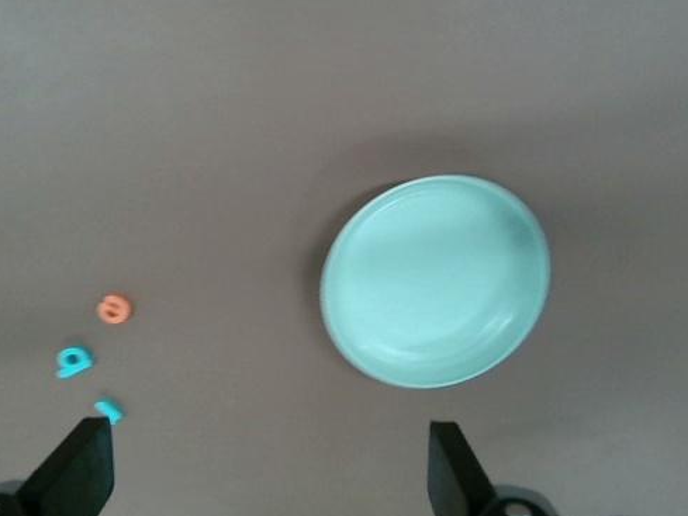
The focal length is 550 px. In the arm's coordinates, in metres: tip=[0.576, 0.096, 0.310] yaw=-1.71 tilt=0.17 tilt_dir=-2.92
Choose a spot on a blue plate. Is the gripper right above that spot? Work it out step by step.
Blue plate: pixel (435, 281)
Going straight down, the gripper lands at: (272, 208)
Gap right in the image ≈ 0.143 m
Gap up in the image ≈ -0.073 m
Image right, in the arm's axes = (cos(yaw), sin(yaw)) = (cos(-1.71), sin(-1.71)) = (-0.139, -0.990)
Image up, in the arm's axes = (-sin(yaw), cos(yaw)) = (0.990, -0.139)
Move = gap right * image right + gap up * image up = 0.143 * (-0.139, -0.990) + (-0.073) * (0.990, -0.139) = (-0.092, -0.131) m
Target = tip + move = (0.576, 0.096) + (-0.092, -0.131) = (0.484, -0.035) m
Length of the move = sqrt((-0.092)^2 + (-0.131)^2) = 0.160 m
Lined up (within 0.02 m)? 0.160 >= 0.02, so no
